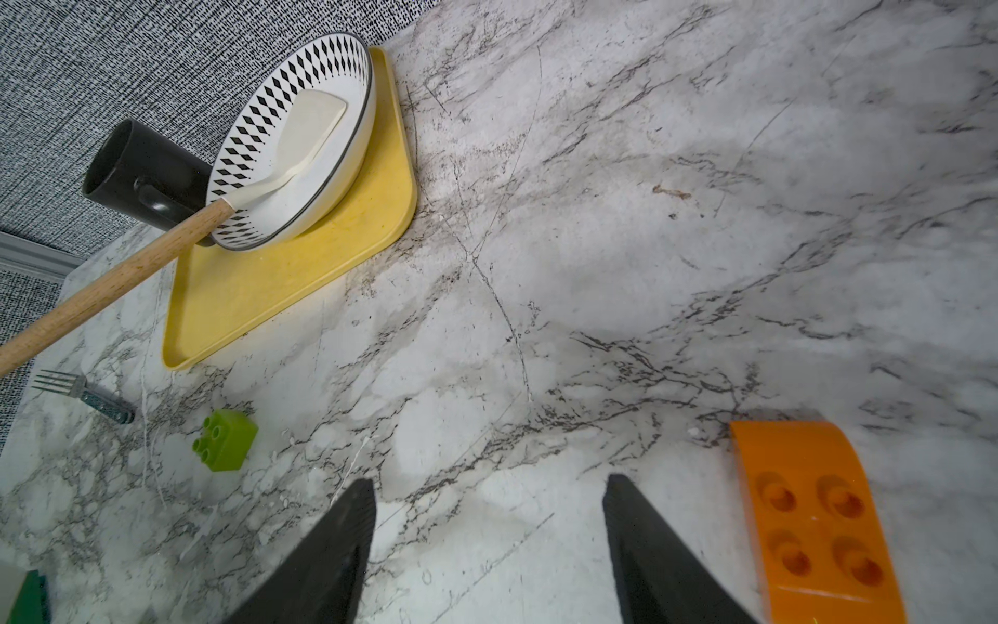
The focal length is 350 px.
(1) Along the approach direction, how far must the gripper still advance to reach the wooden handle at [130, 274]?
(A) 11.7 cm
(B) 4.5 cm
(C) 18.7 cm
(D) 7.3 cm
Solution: C
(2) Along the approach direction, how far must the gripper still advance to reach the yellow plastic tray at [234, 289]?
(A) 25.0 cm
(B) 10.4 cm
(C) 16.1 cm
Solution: A
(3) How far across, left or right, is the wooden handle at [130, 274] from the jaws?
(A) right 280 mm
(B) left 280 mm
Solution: B
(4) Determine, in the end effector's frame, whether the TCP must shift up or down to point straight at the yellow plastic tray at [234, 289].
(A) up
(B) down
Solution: B
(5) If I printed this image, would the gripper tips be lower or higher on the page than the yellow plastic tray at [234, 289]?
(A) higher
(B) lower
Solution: B
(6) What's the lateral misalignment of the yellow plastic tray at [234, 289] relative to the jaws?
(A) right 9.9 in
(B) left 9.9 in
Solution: B
